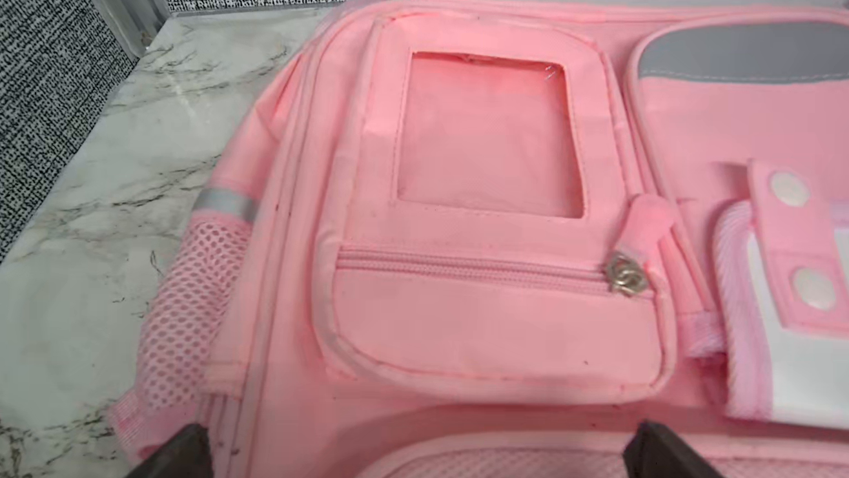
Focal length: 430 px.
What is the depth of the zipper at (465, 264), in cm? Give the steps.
Physical span ~ 9.0 cm
Edges: (338, 256), (645, 276)
Span in pixels = sqrt((645 - 338)**2 + (276 - 256)**2) = 308 px
Distance = focal length * physical span / span in pixels = 430 * 9.0 / 308 = 12.6 cm
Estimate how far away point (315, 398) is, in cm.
11.6
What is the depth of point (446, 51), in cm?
19.6
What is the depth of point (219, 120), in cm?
30.4
